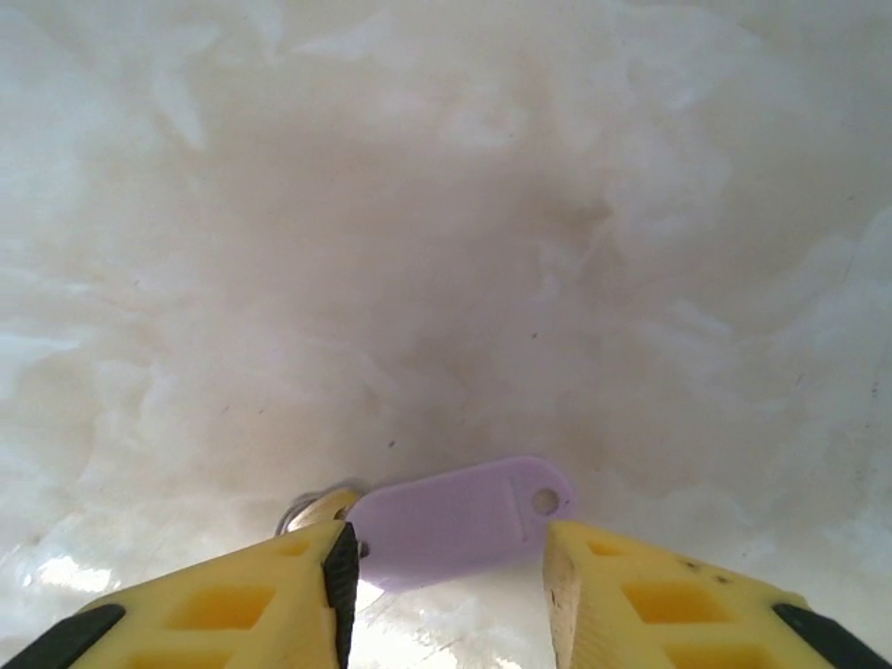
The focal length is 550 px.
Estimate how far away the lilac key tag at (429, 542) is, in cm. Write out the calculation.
Physical size ≈ 2.2 cm
Endpoints: (420, 479), (435, 582)
Apparent size = √((435 − 420)² + (582 − 479)²) = 104 px
Depth = focal length × physical size / apparent size = 550 × 2.2 / 104 = 11.6 cm
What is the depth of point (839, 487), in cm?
11.7
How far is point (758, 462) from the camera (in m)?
0.116
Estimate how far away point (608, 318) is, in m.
0.115
